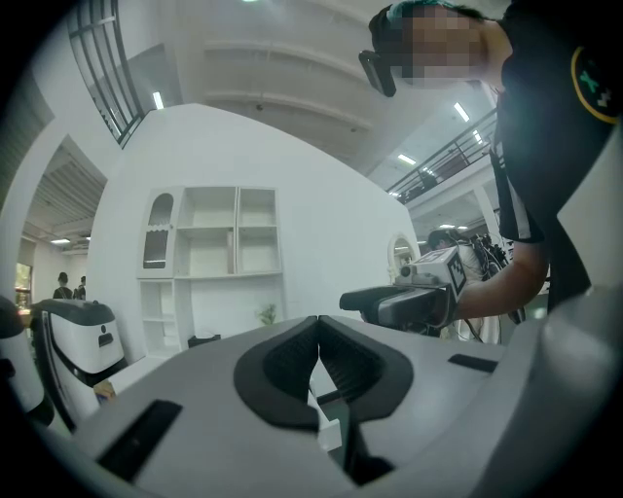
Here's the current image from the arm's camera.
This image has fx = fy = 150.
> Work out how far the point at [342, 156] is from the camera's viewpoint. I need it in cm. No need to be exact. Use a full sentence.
The point at [342, 156] sits 518 cm from the camera.
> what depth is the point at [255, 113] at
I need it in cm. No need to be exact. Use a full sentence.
The point at [255, 113] sits 364 cm from the camera.
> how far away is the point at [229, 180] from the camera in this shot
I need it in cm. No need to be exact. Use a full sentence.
The range from the camera to the point at [229, 180] is 120 cm.
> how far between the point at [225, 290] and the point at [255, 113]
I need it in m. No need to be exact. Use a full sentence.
The distance from the point at [225, 290] to the point at [255, 113] is 5.49 m.
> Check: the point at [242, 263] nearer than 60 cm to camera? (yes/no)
no
